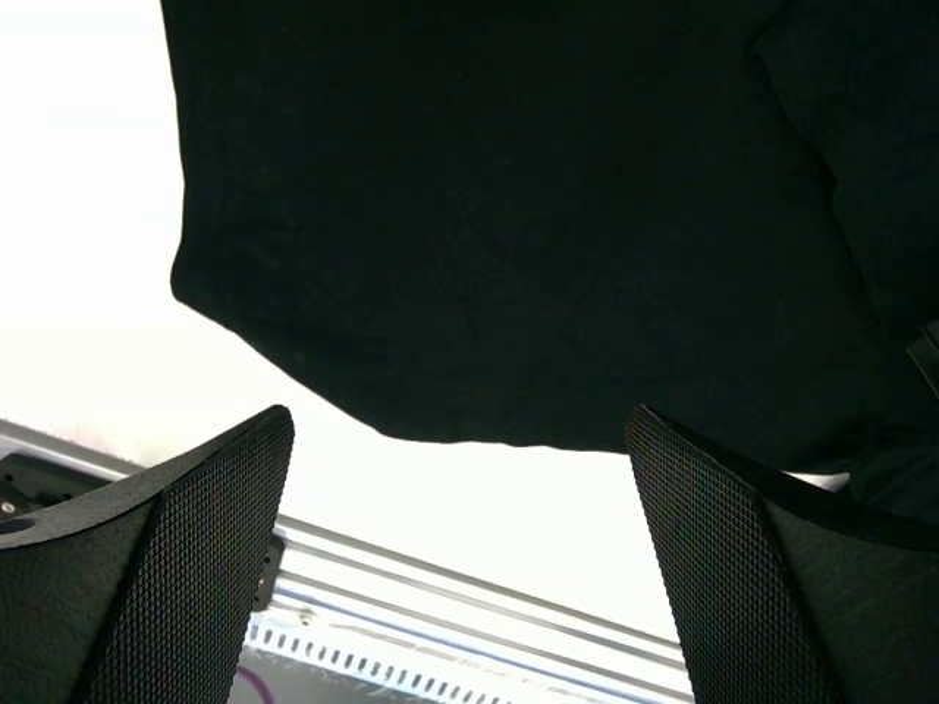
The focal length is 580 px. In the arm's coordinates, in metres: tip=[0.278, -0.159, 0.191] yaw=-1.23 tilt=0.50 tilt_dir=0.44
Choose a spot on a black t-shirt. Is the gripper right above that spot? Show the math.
Black t-shirt: pixel (514, 223)
Where the gripper would land: (477, 268)
Offset right in the picture ≈ 0.019 m
Offset up in the picture ≈ 0.025 m
Picture right, in the arm's axes = (cos(yaw), sin(yaw)) = (cos(-1.23), sin(-1.23)) = (0.334, -0.942)
Picture up, in the arm's axes = (-sin(yaw), cos(yaw)) = (0.942, 0.334)
Move = offset right × picture right + offset up × picture up = 0.019 × (0.334, -0.942) + 0.025 × (0.942, 0.334) = (0.030, -0.010) m
Goal = tip + move = (0.278, -0.159) + (0.030, -0.010) = (0.308, -0.169) m
Length of the move = √(0.030² + (-0.010)²) = 0.032 m
Lined up (within 0.02 m)? 0.032 ≥ 0.02, so no
